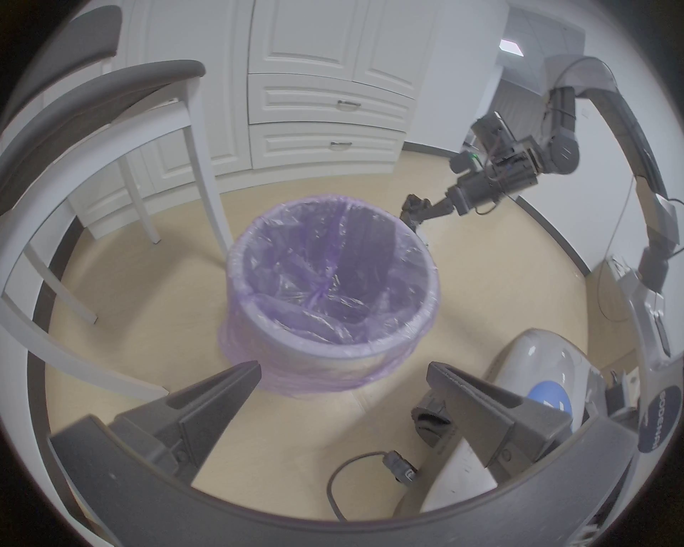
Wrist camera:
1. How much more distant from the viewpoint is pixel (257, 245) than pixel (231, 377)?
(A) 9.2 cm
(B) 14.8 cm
B
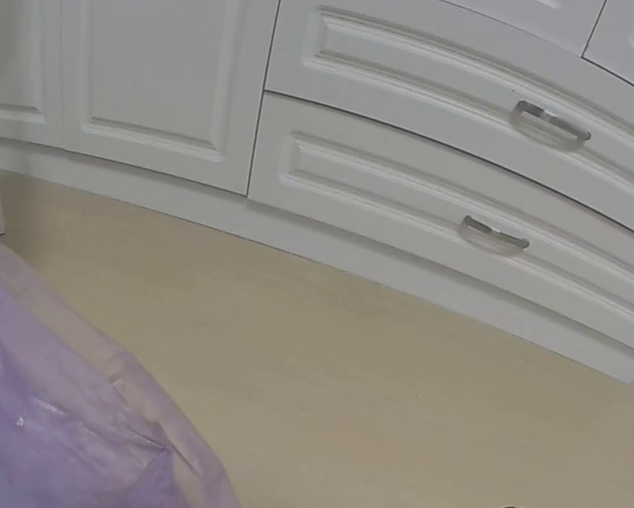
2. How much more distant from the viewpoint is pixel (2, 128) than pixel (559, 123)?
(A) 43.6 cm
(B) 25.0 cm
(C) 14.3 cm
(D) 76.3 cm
B
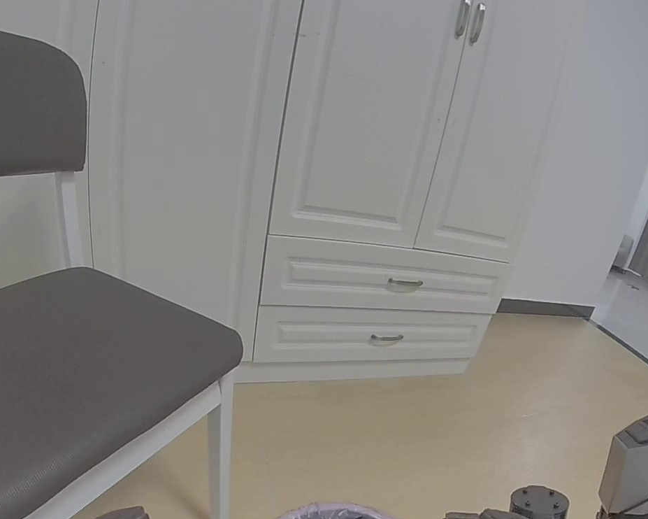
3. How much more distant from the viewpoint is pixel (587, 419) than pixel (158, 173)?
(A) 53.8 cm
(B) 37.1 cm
B
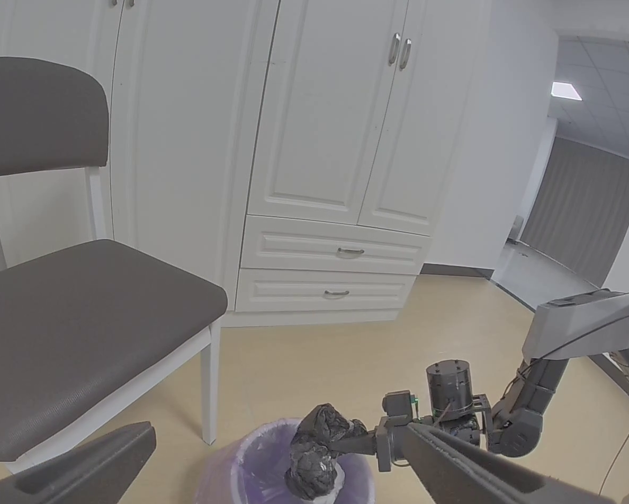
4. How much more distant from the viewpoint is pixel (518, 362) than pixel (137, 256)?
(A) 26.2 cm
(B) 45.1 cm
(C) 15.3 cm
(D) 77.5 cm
D
